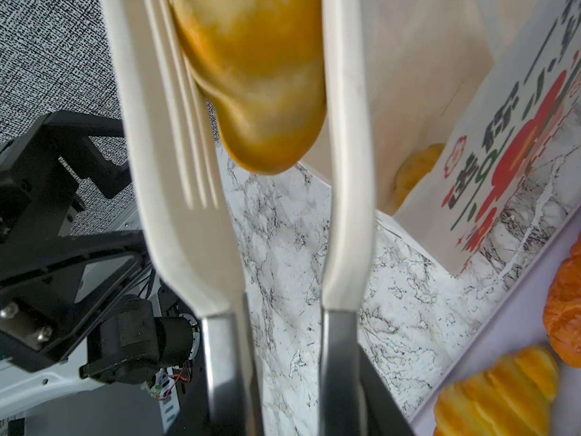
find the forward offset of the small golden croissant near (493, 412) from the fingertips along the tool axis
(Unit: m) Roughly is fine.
0.08m
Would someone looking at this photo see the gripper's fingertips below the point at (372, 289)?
Yes
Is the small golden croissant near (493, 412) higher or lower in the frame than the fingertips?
Lower
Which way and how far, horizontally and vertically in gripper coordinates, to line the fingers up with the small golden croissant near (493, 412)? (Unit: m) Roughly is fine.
Right by 0.16m, down by 0.18m
